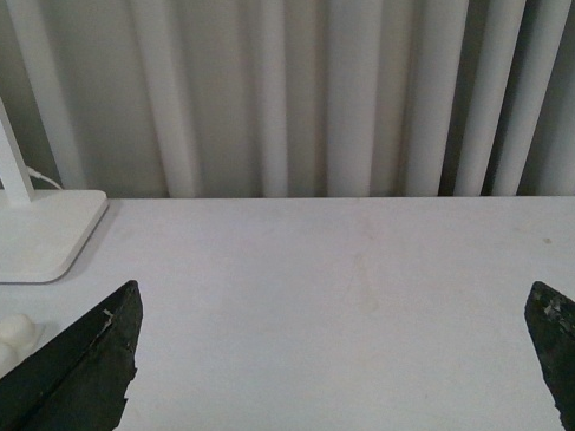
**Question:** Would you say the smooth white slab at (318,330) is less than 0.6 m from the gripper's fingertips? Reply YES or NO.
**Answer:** YES

